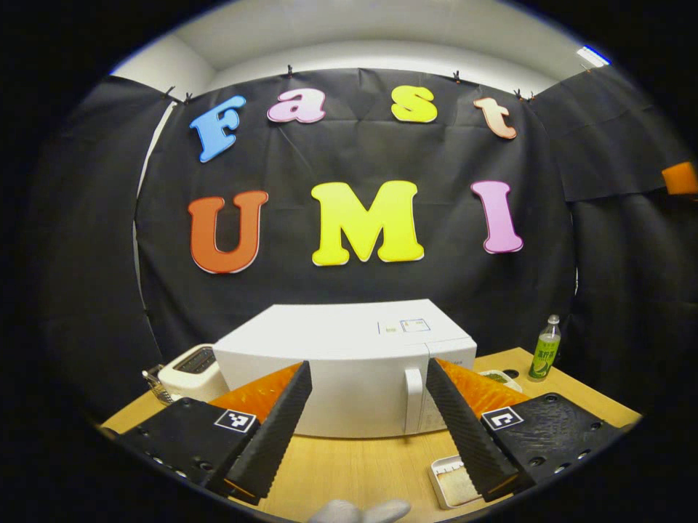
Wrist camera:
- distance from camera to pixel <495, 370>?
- 45.5 centimetres.
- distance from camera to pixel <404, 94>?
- 68.5 centimetres.
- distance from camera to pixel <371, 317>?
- 42.3 centimetres.
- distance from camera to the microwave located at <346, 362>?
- 27.2 centimetres.
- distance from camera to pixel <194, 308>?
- 65.6 centimetres.
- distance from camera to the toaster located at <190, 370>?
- 32.2 centimetres.
